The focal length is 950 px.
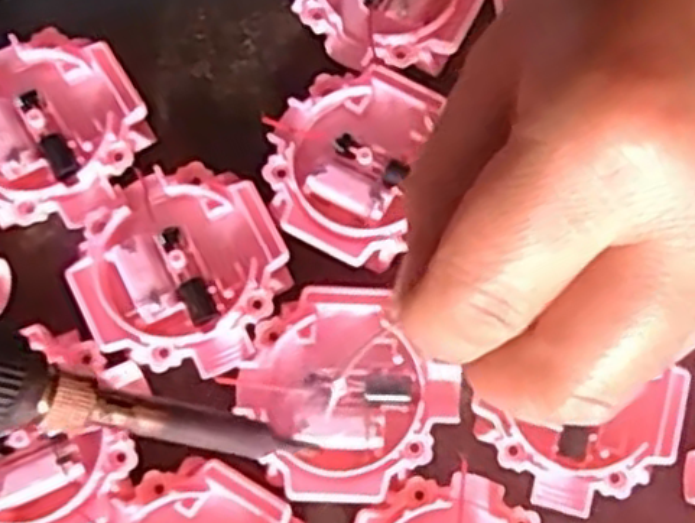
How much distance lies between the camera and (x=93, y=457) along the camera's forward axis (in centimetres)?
24.3

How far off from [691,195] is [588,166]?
0.02 meters

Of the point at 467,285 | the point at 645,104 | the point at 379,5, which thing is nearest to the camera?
the point at 645,104

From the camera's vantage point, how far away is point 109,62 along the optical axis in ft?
0.87

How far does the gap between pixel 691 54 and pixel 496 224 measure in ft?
0.14

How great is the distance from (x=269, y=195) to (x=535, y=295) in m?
0.11

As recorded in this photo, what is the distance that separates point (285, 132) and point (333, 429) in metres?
0.08

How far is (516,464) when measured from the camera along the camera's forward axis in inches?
9.40

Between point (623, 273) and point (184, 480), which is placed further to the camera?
point (184, 480)

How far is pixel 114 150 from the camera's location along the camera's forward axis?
0.856 feet

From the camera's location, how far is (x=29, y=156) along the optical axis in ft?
0.85

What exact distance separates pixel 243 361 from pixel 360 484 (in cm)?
4.3

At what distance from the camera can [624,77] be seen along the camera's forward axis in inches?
5.87

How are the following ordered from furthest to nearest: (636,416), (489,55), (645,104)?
(636,416)
(489,55)
(645,104)

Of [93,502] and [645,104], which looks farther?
[93,502]

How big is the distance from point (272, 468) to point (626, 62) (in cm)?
14.0

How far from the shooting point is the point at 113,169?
0.26 m

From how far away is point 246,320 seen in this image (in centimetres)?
25.0

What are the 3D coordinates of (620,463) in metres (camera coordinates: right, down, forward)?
(0.069, 0.050, 0.236)

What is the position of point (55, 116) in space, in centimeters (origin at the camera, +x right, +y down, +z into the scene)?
(-7.8, -4.0, 26.3)

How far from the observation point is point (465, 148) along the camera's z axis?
0.656ft

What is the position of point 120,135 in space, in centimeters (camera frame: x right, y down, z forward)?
(-6.0, -3.4, 26.0)

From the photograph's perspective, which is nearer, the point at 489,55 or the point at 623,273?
the point at 623,273
